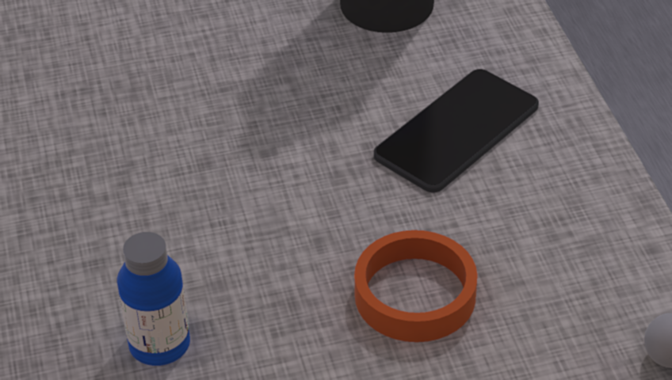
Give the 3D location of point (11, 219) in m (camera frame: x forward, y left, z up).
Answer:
(1.228, 0.263, -0.024)

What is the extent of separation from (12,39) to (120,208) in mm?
252

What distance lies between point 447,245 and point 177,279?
21.8cm

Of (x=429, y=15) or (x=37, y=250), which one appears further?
(x=429, y=15)

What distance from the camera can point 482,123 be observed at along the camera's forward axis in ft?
4.224

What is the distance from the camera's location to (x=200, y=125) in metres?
1.304

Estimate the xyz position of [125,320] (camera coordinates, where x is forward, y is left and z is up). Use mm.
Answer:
(1097, 152, -94)

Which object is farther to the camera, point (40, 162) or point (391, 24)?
point (391, 24)

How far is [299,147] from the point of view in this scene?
1.282m

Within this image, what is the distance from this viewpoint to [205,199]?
4.070 feet

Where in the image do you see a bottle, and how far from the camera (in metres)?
(152, 301), 1.068 metres

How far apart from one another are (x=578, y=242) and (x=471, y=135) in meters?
0.141

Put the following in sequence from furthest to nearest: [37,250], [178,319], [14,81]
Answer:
[14,81]
[37,250]
[178,319]

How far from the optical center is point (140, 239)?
1067mm

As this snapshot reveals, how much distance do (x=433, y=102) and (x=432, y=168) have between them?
0.082 m

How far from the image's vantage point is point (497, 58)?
1.361 m

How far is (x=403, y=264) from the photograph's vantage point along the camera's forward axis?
1.185 metres

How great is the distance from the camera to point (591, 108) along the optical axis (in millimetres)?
1310
